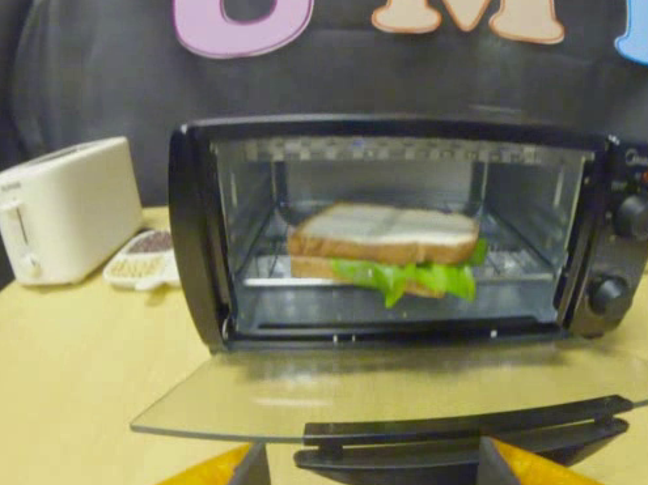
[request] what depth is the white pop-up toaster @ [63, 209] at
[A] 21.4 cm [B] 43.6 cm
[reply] [B]
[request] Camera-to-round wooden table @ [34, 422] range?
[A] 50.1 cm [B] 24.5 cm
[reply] [B]
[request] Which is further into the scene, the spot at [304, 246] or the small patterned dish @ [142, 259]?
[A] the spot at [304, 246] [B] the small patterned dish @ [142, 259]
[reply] [B]
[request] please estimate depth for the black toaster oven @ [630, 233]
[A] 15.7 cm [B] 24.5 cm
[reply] [B]
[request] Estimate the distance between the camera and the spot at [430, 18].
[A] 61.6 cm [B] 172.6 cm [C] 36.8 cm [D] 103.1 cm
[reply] [A]
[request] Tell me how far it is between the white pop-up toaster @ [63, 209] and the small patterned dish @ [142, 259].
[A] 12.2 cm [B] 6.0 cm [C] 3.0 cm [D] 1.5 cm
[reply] [A]
